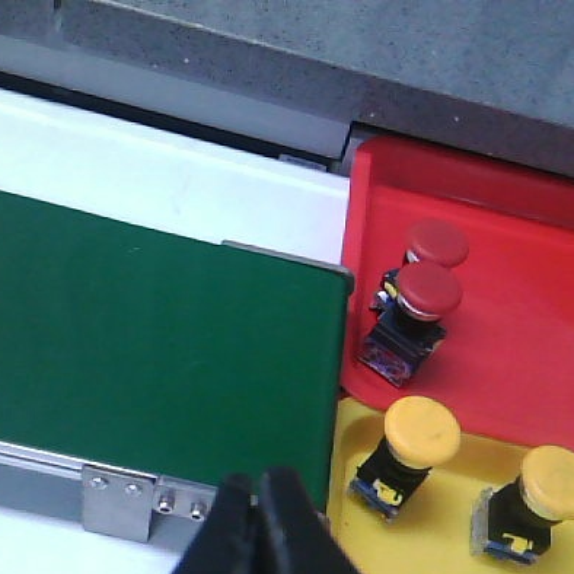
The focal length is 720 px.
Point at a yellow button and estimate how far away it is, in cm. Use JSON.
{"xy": [558, 481], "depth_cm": 34.3}
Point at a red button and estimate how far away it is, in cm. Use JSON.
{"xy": [436, 241], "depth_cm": 42.8}
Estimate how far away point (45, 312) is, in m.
0.36
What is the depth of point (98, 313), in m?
0.37
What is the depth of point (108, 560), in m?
0.36
